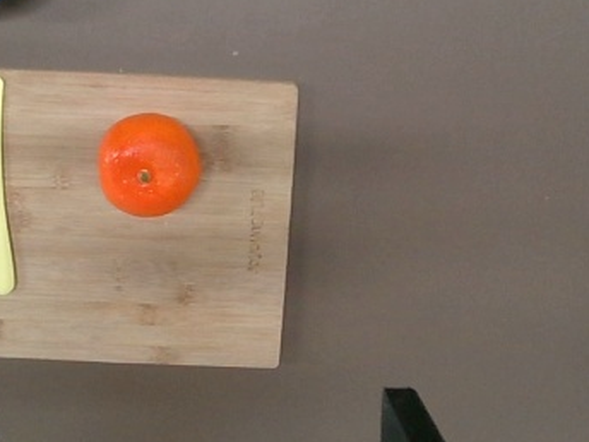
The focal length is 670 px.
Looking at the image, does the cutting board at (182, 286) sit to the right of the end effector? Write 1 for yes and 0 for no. 0
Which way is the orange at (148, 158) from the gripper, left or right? Left.
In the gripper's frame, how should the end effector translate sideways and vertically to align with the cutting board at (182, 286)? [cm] 3.0 cm to the left, 7.9 cm down.
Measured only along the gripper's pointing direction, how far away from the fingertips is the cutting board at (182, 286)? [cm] About 37.0 cm.
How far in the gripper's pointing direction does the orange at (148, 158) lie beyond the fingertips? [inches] About 11.8 in.
